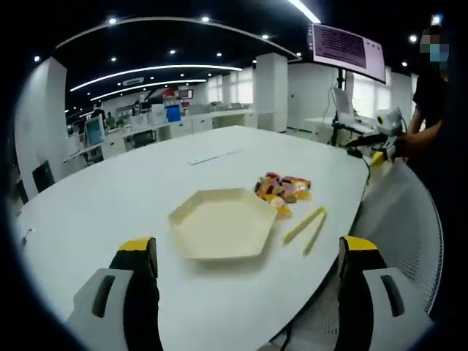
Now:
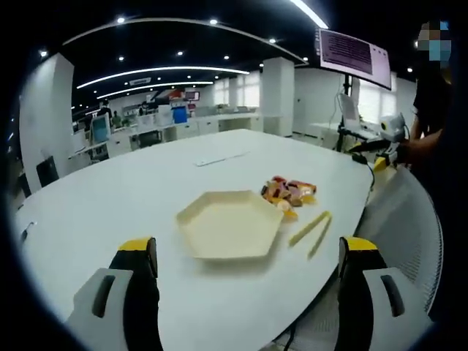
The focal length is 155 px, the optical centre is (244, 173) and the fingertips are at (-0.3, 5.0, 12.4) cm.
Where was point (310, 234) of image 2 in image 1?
[305, 231]
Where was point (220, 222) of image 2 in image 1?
[213, 221]
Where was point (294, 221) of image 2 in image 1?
[288, 218]
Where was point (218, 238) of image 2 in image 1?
[211, 237]
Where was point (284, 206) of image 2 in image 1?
[277, 203]
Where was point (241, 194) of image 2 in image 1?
[234, 192]
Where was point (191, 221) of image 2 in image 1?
[184, 221]
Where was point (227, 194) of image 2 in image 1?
[219, 192]
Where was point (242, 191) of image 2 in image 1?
[235, 189]
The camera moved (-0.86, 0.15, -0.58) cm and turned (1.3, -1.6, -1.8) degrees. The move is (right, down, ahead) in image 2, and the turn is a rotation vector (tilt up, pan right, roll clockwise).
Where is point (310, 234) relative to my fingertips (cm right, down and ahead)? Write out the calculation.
Match in image 1: (305, 231)
Lens distortion: too large to triangulate
Estimated depth ~ 28.6 cm
Right of the camera ~ 13.8 cm
Down from the camera ~ 12.8 cm
From the fingertips = (right, down, depth) - fingertips = (13.8, 12.8, 28.6) - (-0.3, 5.0, 12.4) = (14.1, 7.8, 16.2) cm
Between the fingers? no
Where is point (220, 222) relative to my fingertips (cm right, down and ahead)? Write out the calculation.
Match in image 1: (213, 221)
Lens distortion: small
With the camera's turn undone = (213, 221) rotated by (-1.3, 1.6, 1.8) degrees = (216, 224)
Disparity in x = 216 - 220 = -4 px, too small to triangulate
Estimated depth ~ 32.0 cm
Right of the camera ~ -5.2 cm
Down from the camera ~ 10.6 cm
From the fingertips = (right, down, depth) - fingertips = (-5.2, 10.6, 32.0) - (-0.3, 5.0, 12.4) = (-4.9, 5.6, 19.6) cm
Between the fingers? no
